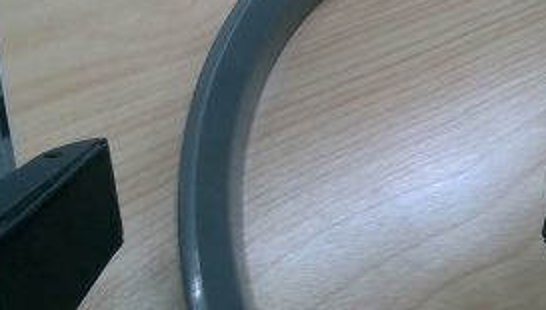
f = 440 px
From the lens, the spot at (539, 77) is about fourteen centimetres away.
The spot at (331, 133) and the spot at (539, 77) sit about seven centimetres from each other.
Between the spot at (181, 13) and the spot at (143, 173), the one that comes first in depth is the spot at (143, 173).
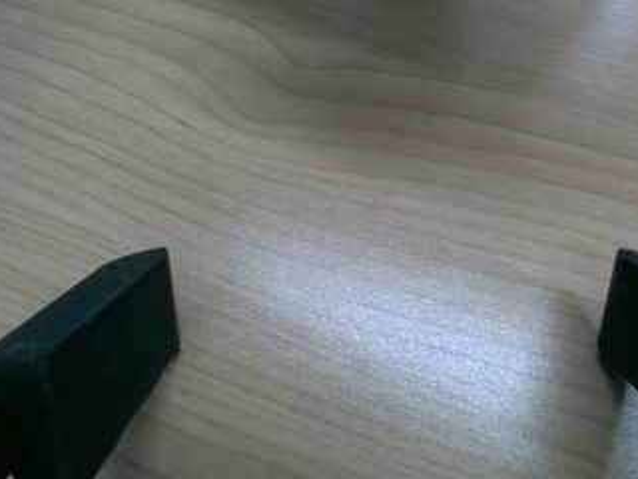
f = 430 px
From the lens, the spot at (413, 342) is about ten centimetres away.
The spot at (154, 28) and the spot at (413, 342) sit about thirteen centimetres from each other.
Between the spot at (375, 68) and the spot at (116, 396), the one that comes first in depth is the spot at (116, 396).
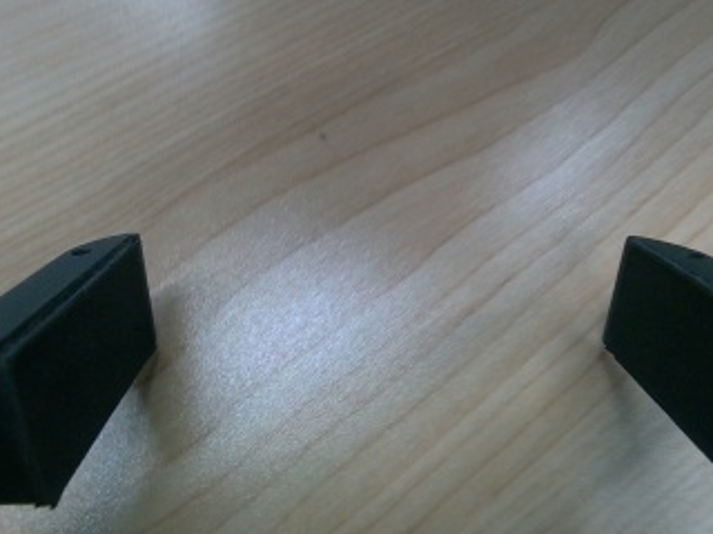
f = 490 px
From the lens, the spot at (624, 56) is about thirteen centimetres away.
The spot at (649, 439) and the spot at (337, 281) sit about seven centimetres from each other.
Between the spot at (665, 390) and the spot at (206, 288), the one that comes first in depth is the spot at (665, 390).
